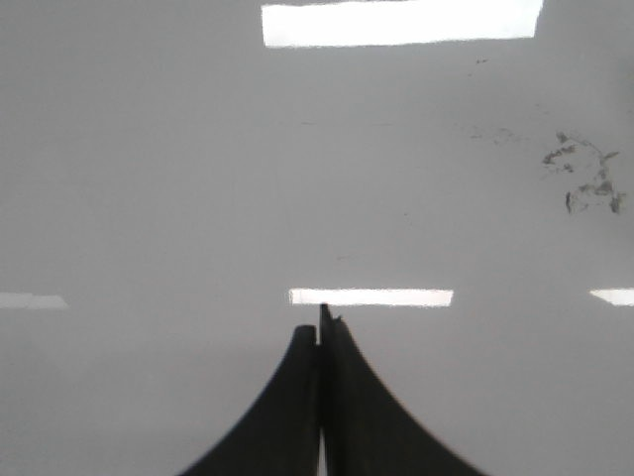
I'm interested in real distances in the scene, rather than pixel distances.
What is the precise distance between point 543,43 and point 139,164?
307 mm

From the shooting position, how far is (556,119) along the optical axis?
1.147 feet

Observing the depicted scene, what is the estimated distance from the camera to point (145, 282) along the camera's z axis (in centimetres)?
33.6

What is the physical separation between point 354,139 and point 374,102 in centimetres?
3.2

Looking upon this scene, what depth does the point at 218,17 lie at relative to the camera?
0.370 metres

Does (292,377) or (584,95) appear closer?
(292,377)

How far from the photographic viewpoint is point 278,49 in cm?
36.5

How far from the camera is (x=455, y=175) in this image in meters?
0.344

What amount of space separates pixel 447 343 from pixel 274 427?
27.1 cm

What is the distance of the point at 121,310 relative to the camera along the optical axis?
333mm

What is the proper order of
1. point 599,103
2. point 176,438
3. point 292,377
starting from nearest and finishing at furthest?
point 292,377
point 176,438
point 599,103

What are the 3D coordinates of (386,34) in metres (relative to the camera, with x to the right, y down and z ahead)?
(0.054, -0.143, 0.365)

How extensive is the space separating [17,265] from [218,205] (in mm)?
145

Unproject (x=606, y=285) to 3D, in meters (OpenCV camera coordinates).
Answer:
(0.195, 0.039, 0.328)

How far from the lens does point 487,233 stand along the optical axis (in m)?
0.336

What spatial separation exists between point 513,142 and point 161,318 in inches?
10.76

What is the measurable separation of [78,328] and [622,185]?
1.262 feet

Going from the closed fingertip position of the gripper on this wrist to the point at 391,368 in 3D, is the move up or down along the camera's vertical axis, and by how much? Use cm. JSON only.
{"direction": "down", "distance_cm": 6.1}

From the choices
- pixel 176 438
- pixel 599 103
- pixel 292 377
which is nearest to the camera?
pixel 292 377

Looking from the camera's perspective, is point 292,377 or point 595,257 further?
point 595,257

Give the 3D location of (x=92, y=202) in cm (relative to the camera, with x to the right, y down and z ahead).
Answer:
(-15.7, -1.7, 34.9)

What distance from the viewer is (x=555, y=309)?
32.6 centimetres

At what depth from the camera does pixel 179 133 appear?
0.356m

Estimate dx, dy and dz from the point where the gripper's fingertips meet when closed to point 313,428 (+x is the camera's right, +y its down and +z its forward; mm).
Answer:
(-3, -2, -45)

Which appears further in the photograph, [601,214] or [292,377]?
[601,214]

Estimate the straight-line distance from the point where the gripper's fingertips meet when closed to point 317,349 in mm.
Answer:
19

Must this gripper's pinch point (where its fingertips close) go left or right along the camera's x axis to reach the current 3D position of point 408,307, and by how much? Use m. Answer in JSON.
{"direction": "right", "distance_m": 0.060}
